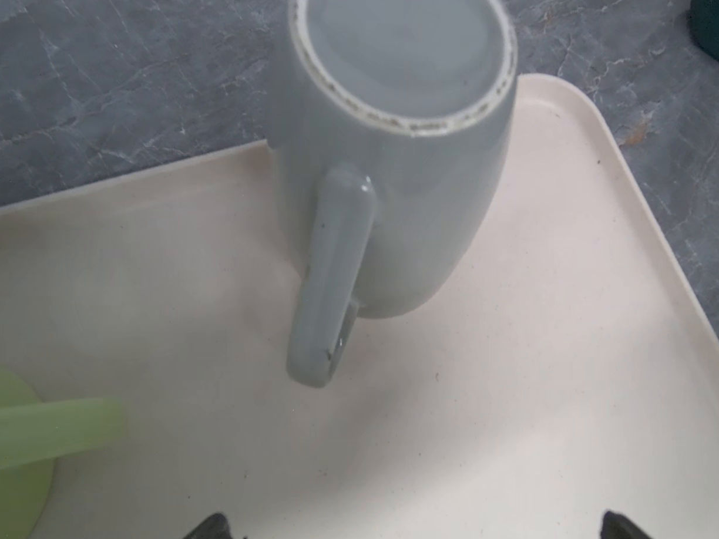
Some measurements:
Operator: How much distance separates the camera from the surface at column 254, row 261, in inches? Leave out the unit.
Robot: 7.3
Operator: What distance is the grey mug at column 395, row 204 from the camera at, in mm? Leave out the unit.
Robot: 99
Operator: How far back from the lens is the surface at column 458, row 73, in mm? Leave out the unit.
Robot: 92
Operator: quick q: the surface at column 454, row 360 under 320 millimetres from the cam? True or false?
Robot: true
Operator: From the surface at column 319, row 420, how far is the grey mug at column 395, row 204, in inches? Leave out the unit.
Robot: 4.0
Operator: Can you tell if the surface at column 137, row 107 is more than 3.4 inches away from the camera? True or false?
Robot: true
